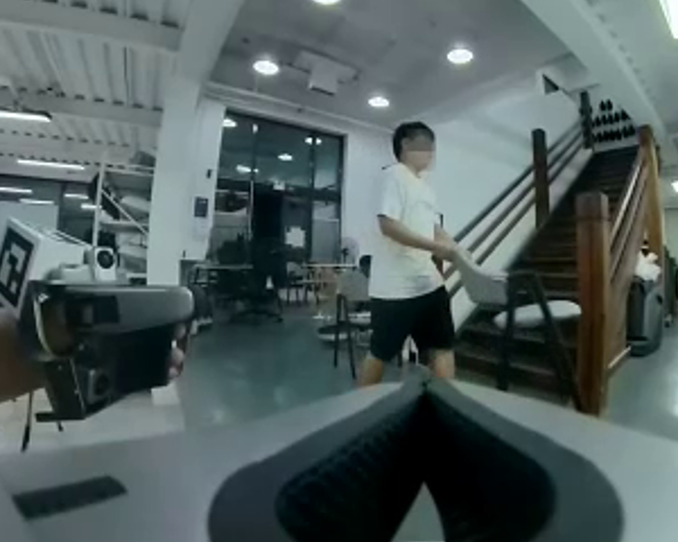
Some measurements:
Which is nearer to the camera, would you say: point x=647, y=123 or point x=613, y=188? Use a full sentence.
Between point x=647, y=123 and point x=613, y=188, the lens is nearest to point x=647, y=123.

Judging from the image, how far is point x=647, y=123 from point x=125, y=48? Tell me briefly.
The distance of point x=647, y=123 from point x=125, y=48 is about 5.28 m.

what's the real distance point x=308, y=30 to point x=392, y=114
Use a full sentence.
A straight line from point x=308, y=30 to point x=392, y=114 would be 3.14 m long.

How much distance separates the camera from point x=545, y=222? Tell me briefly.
The camera depth at point x=545, y=222 is 3.66 m.

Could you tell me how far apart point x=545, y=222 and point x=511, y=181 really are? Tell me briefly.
The straight-line distance between point x=545, y=222 and point x=511, y=181 is 0.75 m.

